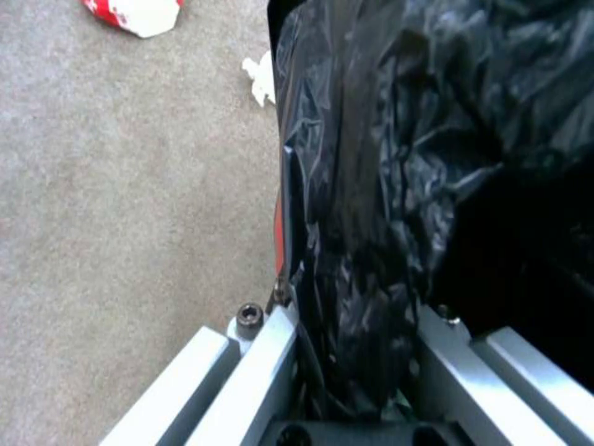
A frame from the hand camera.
Along the viewing direction, how far away is the surface at (x=542, y=376) (mm)? No need to be exact. Around 69 mm
How far away from the viewer does the surface at (x=245, y=49) sit (mm)? No need to be exact. Around 561 mm
The surface at (x=208, y=24) and the surface at (x=225, y=305): which one is nearer to the camera? The surface at (x=225, y=305)
